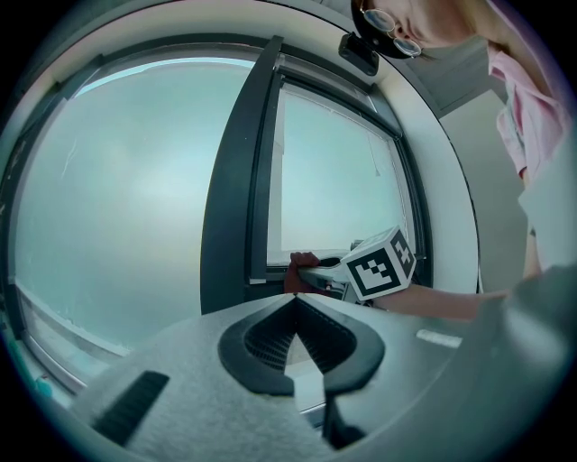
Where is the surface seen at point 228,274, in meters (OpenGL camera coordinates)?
(-0.108, -0.079, -0.215)

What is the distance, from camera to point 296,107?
1.569ft

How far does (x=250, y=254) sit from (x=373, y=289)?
215 millimetres

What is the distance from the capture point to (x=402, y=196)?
65.5cm

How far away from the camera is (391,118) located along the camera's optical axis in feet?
2.114

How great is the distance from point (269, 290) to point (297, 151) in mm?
444

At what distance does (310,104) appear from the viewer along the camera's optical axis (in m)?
0.516

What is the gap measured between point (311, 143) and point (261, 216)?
0.384 m

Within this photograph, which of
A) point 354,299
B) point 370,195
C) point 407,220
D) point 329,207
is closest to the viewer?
point 354,299

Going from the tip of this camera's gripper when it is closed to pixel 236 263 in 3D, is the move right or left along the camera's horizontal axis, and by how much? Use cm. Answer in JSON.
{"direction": "left", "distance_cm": 10.3}

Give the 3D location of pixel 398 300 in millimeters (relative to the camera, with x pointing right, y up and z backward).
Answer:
(138, -92, -137)

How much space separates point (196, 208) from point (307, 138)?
456 mm

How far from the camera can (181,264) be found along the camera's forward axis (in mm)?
276

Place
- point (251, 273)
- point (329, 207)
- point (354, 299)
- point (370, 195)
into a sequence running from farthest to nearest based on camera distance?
1. point (370, 195)
2. point (329, 207)
3. point (251, 273)
4. point (354, 299)

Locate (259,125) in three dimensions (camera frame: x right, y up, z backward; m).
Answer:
(-0.078, 0.248, -0.278)

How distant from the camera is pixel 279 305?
8.9cm

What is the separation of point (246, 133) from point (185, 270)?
0.356m

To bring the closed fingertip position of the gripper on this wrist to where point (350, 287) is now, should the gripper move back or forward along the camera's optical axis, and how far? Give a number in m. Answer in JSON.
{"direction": "forward", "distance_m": 0.066}

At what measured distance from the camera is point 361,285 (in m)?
0.155

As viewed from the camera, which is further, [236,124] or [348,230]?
[348,230]

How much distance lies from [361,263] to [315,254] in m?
0.256

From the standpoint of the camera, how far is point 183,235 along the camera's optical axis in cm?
28.7

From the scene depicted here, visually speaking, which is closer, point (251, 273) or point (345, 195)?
point (251, 273)

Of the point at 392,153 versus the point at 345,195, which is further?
the point at 392,153

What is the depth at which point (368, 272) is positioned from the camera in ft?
0.487

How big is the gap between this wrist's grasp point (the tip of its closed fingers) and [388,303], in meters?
0.138

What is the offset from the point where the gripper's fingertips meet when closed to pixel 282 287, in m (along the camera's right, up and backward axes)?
(-0.028, -0.076, -0.177)
